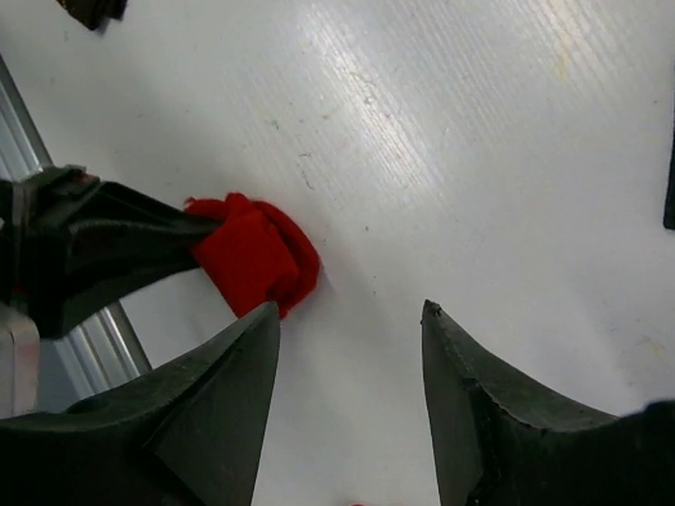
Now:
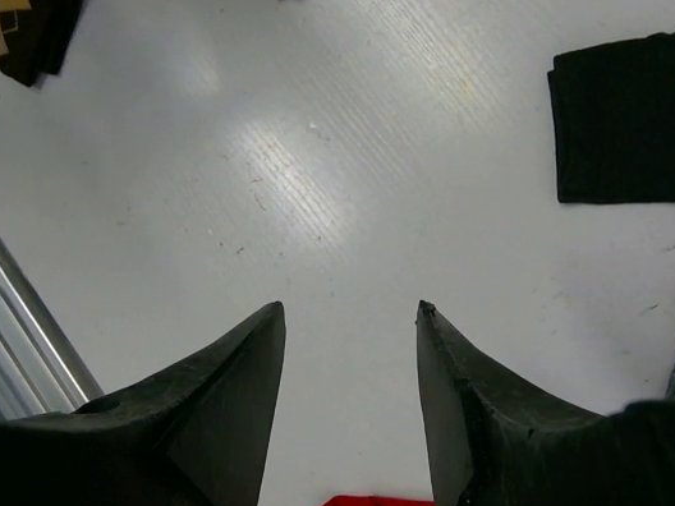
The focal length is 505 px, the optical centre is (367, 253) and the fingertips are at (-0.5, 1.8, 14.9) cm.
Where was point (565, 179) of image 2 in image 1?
out of view
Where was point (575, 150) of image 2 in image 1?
out of view
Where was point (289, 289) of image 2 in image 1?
[328, 280]
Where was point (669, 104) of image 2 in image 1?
out of view
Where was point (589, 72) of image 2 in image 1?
out of view
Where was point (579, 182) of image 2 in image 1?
out of view
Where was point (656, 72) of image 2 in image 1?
out of view
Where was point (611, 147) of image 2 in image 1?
out of view
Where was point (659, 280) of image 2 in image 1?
out of view
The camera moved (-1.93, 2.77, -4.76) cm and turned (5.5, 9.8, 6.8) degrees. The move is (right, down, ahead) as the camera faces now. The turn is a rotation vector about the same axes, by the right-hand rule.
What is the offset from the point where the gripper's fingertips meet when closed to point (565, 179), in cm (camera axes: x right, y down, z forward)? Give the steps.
In image 1: out of view, so can't triangulate
Estimated depth: about 29.2 cm
Right of the camera = (x - centre x) * depth / focal length = (565 - 367) * 29.2 / 505 = 11.4 cm
Down from the camera = (y - centre y) * depth / focal length = (179 - 253) * 29.2 / 505 = -4.3 cm
Offset = (right, down, depth) - fingertips = (11.4, -4.3, 29.2) - (-0.5, 1.8, 14.9) = (11.9, -6.1, 14.3) cm
Would closing now pinch that exact spot? no
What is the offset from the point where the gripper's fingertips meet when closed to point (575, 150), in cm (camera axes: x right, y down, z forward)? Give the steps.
In image 1: out of view, so can't triangulate
Estimated depth: about 28.7 cm
Right of the camera: about 12.0 cm
Down from the camera: about -5.9 cm
Offset = (right, down, depth) - fingertips = (12.0, -5.9, 28.7) - (-0.5, 1.8, 14.9) = (12.5, -7.7, 13.8) cm
Would closing now pinch that exact spot? no
